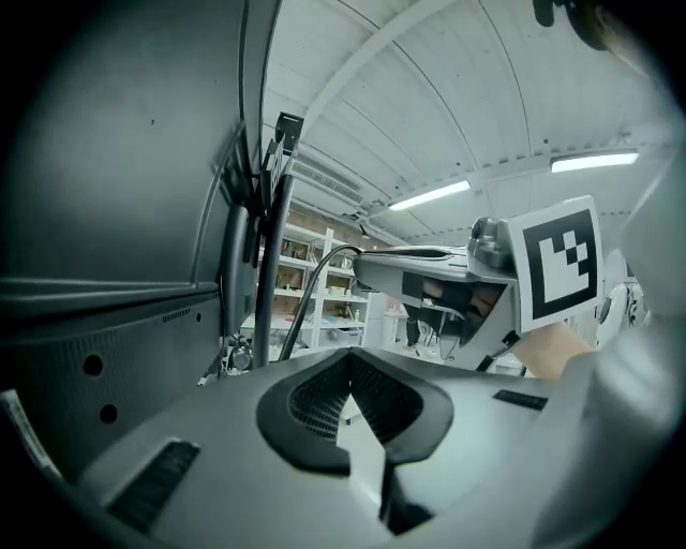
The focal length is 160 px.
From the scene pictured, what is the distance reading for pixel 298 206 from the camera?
8.913ft

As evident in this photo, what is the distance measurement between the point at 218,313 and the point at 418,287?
0.344m

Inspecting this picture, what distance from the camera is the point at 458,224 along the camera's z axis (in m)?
3.252

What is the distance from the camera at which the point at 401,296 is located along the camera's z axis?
0.433ft

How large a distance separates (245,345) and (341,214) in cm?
267.2

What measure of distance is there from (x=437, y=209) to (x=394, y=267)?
3.470 meters

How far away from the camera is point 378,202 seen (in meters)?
2.315

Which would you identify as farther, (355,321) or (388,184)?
(355,321)

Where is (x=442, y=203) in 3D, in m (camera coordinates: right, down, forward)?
(1.752, -1.296, 2.610)

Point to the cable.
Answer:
(310, 287)

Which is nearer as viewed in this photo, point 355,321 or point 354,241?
point 355,321

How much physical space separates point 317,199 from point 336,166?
666mm

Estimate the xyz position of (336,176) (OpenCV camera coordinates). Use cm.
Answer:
(-17.6, -151.3, 230.3)

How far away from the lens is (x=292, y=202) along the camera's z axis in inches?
103.64

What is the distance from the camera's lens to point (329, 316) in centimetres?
273.8

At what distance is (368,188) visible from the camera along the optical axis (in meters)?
2.543

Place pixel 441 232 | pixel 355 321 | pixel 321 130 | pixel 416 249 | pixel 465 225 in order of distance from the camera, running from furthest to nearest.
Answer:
pixel 441 232 → pixel 465 225 → pixel 355 321 → pixel 321 130 → pixel 416 249

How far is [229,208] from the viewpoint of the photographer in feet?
1.014
